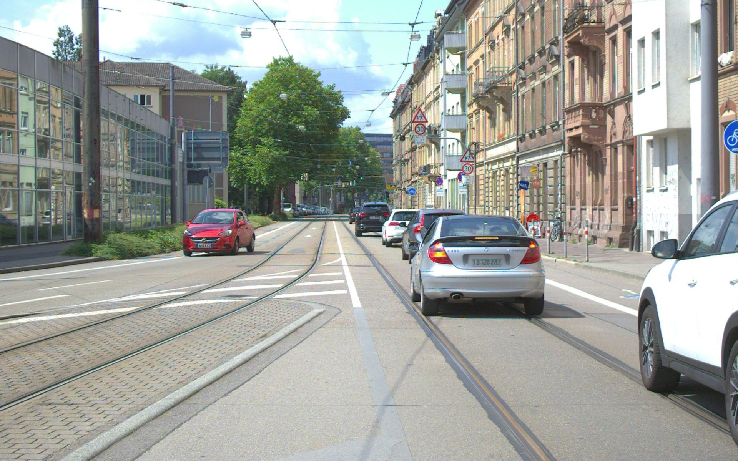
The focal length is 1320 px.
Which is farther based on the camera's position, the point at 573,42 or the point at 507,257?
the point at 573,42

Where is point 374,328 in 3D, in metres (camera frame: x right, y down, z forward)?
(0.10, 1.28, 16.53)

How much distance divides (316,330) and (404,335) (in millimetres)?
1105

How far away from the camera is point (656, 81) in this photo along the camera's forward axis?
37.2 m

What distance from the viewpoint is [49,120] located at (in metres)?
47.6

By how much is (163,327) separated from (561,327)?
5.06 m

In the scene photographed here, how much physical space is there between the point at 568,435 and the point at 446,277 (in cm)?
859

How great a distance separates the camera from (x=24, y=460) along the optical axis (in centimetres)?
801

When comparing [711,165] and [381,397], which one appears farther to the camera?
[711,165]

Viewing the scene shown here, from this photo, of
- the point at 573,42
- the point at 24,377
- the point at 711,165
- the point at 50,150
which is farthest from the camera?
the point at 573,42

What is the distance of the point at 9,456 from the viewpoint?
816 centimetres

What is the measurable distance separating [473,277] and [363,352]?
3.90 meters

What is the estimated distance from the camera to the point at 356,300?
21.1 m

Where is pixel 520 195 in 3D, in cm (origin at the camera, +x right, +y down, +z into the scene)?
(828, -164, 7093)

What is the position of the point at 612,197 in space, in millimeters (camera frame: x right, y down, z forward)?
(8624, -978, 46204)

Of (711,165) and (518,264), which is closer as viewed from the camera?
(518,264)

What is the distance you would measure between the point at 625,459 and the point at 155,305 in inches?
510

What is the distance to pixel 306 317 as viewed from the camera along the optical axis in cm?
1788

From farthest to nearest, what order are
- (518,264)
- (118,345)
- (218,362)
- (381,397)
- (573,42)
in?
1. (573,42)
2. (518,264)
3. (118,345)
4. (218,362)
5. (381,397)

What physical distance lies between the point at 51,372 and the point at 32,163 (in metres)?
34.7

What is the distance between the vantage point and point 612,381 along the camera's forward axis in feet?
38.1

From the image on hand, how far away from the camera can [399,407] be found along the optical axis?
394 inches

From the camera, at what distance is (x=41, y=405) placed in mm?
10245
